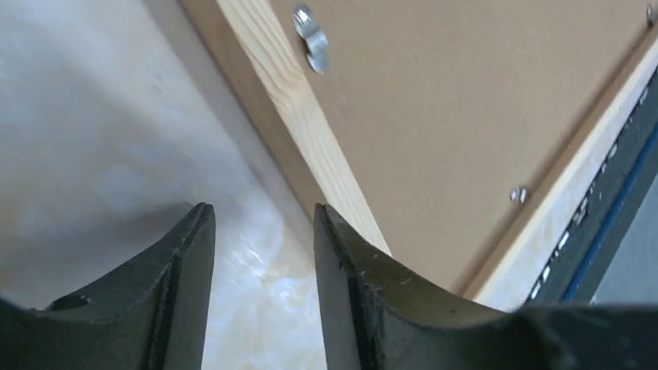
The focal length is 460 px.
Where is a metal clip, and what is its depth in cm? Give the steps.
Position in the image: (314, 37)
Opposite edges: (300, 6), (325, 70)
Size in the image = √((325 − 300)² + (70 − 6)²) = 69 px
Actual size ≈ 2.4 cm
Distance = focal length × actual size ÷ size in the image = 460 × 2.4 ÷ 69 = 16.0 cm
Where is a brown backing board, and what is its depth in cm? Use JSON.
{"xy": [479, 2], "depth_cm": 21.0}
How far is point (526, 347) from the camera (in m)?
0.036
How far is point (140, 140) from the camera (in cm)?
13.6
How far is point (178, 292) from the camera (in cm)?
8.5
